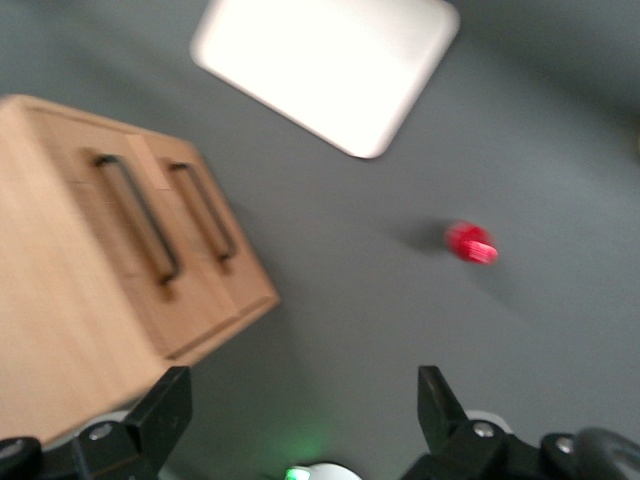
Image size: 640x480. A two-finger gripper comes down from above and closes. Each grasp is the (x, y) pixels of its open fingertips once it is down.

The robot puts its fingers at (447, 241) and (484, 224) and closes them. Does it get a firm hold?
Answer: No

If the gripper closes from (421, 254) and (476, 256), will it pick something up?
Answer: No

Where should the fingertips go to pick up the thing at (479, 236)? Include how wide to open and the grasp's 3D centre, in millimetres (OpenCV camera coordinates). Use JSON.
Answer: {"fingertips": [[447, 253], [502, 237]], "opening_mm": 79, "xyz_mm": [217, 8, 558]}

